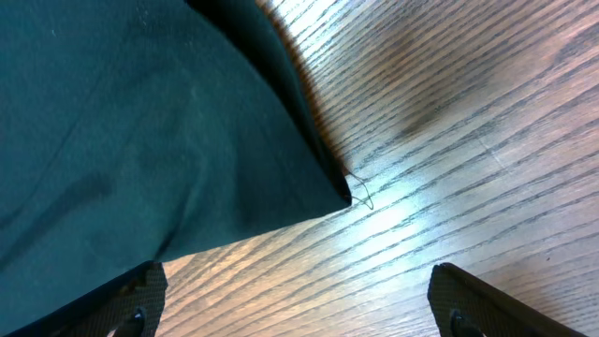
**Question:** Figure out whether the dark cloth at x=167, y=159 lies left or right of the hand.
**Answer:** left

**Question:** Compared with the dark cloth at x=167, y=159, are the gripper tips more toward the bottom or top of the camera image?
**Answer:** bottom

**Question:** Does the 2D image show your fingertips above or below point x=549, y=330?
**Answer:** above

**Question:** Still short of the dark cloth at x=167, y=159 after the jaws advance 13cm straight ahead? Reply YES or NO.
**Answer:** NO

